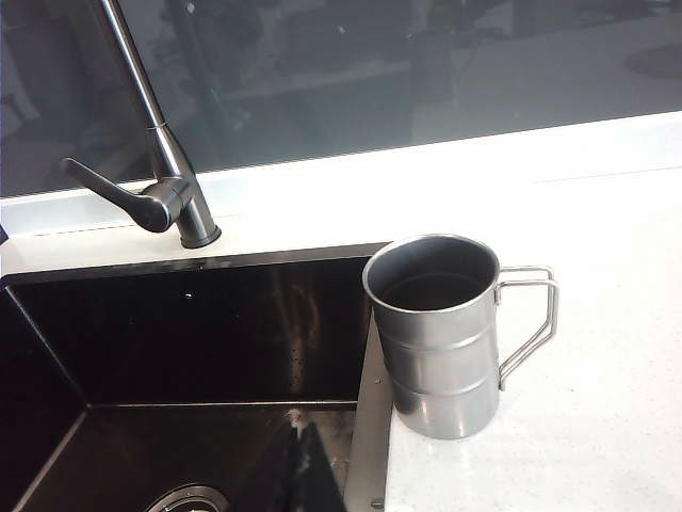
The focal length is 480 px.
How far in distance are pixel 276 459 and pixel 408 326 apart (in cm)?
17.1

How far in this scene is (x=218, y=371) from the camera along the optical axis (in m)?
0.584

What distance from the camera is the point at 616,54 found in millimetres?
494

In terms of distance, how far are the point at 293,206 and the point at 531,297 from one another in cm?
32.4

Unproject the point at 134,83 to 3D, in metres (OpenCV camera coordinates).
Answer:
(-0.217, -0.175, 0.498)

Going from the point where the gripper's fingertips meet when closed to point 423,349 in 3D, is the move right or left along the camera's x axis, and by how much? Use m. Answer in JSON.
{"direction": "right", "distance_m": 0.049}

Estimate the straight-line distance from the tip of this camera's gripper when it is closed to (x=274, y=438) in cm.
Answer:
50.6

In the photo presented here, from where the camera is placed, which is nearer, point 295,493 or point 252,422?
point 295,493

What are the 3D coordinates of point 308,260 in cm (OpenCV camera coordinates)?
(-3.9, 0.6, 48.9)

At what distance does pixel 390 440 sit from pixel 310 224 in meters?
0.311

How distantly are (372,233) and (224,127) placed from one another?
8.84 inches

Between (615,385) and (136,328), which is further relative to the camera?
(136,328)

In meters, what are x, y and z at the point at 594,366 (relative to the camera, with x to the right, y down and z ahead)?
(0.164, 0.074, 0.323)

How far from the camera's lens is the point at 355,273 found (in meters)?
0.488

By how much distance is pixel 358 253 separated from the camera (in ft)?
1.592

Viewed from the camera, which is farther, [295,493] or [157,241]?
[157,241]

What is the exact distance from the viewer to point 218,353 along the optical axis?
1.863ft

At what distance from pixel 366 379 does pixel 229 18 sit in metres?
0.399

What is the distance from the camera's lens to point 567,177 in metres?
0.542

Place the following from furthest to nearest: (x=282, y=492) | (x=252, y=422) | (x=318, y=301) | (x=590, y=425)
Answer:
(x=252, y=422)
(x=318, y=301)
(x=590, y=425)
(x=282, y=492)

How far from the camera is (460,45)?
0.507 meters

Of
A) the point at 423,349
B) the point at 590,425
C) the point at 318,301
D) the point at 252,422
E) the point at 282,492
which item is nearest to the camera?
the point at 282,492

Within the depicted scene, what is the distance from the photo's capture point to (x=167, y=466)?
561 mm

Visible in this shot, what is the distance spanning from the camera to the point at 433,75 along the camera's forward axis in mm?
526

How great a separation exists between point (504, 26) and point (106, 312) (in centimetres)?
52.7

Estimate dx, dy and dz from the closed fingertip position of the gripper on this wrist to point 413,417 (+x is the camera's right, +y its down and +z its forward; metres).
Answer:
(0.050, 0.063, 0.202)

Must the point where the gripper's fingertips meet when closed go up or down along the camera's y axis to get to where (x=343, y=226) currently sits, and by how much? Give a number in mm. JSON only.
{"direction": "up", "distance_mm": 69}
